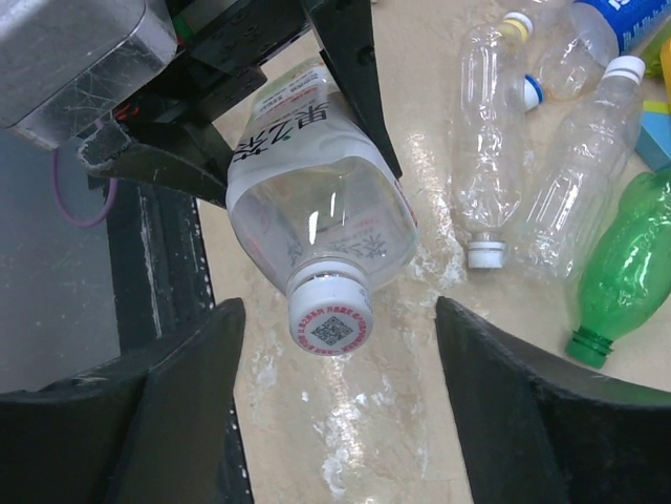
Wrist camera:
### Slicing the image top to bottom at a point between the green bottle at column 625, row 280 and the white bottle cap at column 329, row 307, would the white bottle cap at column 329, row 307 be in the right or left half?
Left

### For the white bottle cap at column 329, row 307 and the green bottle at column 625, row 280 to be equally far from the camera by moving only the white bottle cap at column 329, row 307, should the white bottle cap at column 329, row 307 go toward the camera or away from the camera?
Away from the camera

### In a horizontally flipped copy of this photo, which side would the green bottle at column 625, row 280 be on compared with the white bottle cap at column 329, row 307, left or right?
Left

